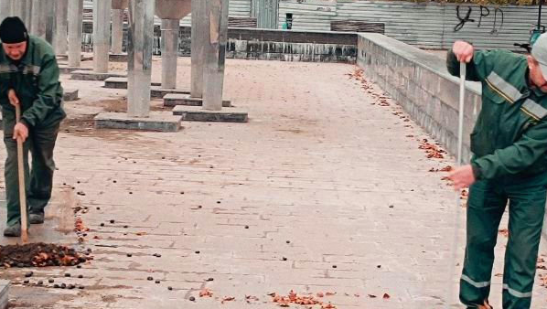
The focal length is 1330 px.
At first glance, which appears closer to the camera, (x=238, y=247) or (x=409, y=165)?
(x=238, y=247)

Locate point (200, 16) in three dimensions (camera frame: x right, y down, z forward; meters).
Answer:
(-1.14, -2.15, 20.87)

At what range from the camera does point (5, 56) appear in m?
10.3

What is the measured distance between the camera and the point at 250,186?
1372 cm

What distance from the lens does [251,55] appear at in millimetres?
40094

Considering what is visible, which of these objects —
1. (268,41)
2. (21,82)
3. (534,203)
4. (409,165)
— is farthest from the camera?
(268,41)

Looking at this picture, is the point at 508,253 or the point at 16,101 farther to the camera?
the point at 16,101

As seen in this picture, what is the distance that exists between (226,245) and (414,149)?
7420 mm

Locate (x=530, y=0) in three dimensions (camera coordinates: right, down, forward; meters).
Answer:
(10.80, -6.48, 56.01)

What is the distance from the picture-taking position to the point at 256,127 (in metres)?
19.7

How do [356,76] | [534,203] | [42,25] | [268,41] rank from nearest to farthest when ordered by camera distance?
[534,203] → [42,25] → [356,76] → [268,41]

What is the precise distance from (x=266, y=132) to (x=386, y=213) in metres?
6.82

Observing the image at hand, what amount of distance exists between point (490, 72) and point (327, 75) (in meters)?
25.7

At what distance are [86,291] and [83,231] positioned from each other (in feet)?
6.75

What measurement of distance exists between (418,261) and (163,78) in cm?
1435

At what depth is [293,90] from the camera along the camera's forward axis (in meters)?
27.4

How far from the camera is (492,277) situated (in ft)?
32.3

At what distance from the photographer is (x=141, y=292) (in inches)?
347

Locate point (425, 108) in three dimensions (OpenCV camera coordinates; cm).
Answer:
(227, -69, 1980)

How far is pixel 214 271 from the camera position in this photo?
957cm

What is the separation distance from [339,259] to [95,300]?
93.1 inches

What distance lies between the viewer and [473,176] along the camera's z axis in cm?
768

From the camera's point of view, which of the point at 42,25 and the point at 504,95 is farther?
the point at 42,25
